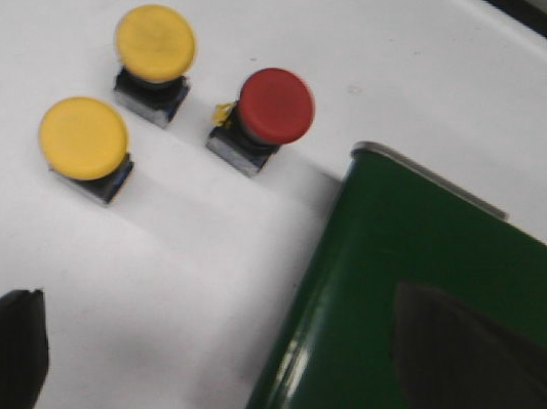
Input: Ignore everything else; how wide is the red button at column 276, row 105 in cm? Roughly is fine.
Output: 4 centimeters.
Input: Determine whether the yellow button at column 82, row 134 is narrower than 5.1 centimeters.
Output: Yes.
